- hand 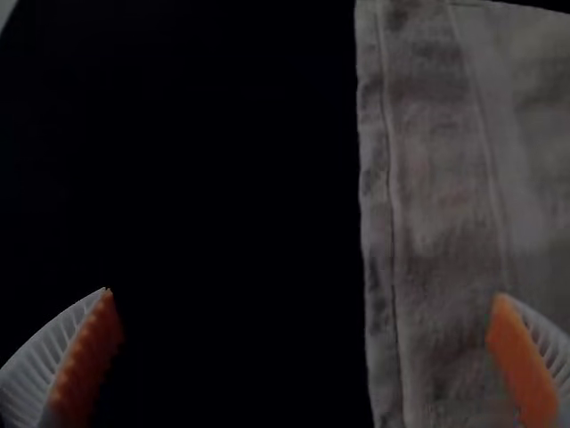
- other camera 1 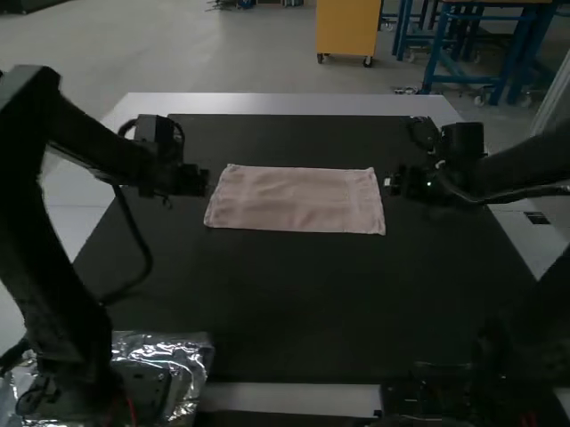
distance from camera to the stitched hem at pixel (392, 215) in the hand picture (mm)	223
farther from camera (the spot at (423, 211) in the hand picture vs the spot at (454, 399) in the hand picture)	spot at (423, 211) in the hand picture
